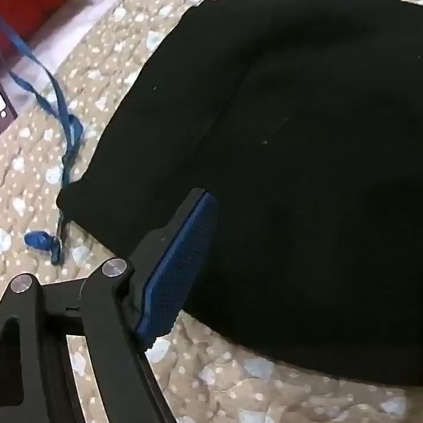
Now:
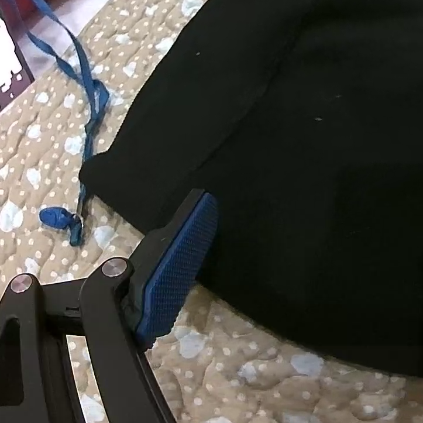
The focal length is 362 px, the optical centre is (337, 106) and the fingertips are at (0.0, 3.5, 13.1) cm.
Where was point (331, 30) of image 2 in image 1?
[278, 58]
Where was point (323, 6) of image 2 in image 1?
[275, 33]
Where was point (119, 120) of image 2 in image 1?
[91, 151]
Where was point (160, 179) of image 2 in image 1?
[125, 204]
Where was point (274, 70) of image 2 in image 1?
[227, 98]
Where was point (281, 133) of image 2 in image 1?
[230, 159]
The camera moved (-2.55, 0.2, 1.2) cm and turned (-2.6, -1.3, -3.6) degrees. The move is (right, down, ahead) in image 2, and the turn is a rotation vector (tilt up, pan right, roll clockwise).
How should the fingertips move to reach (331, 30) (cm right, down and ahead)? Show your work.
Same point in image 1: (278, 58)
Lens distortion: small
Corrected for the turn = (278, 58) rotated by (2.6, 1.3, 3.6) degrees = (290, 38)
Parallax in x = 290 − 331 = -41 px
Pixels from centre = 290 − 337 = -47 px
Depth = (focal length × move right − pixels from centre × move ahead) / parallax = (362 × (-2.55) − (-47) × 1.2) / (-41) = (-923.1 − (-56.4)) / (-41) = -866.7 / (-41) = 21.1 cm
Right of the camera = (x − centre x) × depth / focal length = (331 − 337) × 21.1 / 362 = -0.3 cm
Down from the camera = (y − centre y) × depth / focal length = (30 − 106) × 21.1 / 362 = -4.4 cm
From the fingertips = (right, down, depth) − fingertips = (-0.3, -4.4, 21.1) − (0.0, 3.5, 13.1) = (-0.3, -7.9, 8.0) cm
Between the fingers? no
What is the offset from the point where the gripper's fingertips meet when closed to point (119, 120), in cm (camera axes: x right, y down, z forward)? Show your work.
Same point in image 1: (91, 151)
Lens distortion: too large to triangulate
Depth by eye ≈ 18.1 cm
Right of the camera ≈ -12.6 cm
Down from the camera ≈ 0.8 cm
From the fingertips = (right, down, depth) − fingertips = (-12.6, 0.8, 18.1) − (0.0, 3.5, 13.1) = (-12.6, -2.7, 5.0) cm
Between the fingers? no
